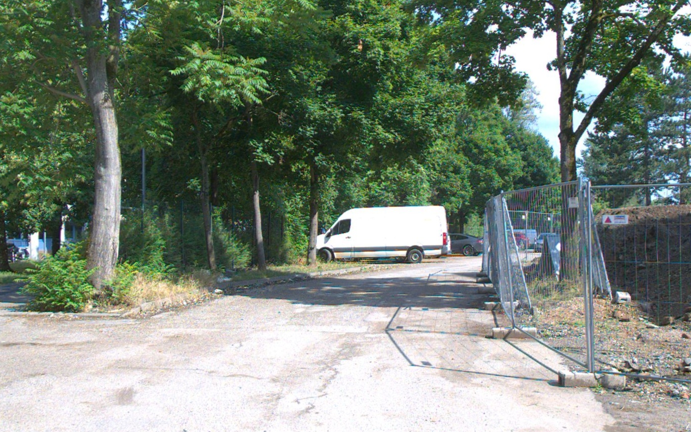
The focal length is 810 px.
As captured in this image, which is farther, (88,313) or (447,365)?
(88,313)

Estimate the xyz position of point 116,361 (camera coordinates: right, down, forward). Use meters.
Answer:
(-2.74, 1.66, 9.68)

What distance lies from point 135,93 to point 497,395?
1278 centimetres

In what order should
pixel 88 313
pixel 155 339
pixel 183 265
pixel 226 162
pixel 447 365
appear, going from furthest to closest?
pixel 226 162
pixel 183 265
pixel 88 313
pixel 155 339
pixel 447 365

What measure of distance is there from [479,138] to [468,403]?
194ft

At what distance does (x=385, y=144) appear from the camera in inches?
1163

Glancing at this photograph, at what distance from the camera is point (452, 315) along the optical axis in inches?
558

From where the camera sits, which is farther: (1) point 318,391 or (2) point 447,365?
(2) point 447,365

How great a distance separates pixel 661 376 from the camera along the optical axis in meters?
8.33

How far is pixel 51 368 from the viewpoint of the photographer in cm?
924

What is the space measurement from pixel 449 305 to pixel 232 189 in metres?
22.7

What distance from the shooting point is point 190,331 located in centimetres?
1240

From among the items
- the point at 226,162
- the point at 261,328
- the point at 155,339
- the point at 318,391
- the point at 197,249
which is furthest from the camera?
the point at 226,162

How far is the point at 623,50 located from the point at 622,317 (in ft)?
23.6

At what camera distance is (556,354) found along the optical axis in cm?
999

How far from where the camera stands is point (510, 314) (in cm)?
1429

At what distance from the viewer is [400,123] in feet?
94.9

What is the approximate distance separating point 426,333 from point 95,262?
674 centimetres

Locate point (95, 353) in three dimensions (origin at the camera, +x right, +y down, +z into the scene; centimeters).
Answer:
(-319, 168, 1034)

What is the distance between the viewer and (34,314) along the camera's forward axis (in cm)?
1449

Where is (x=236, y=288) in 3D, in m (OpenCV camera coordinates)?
(-2.74, 1.73, 20.41)

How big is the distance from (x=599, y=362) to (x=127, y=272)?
9.50m

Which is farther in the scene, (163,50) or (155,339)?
(163,50)
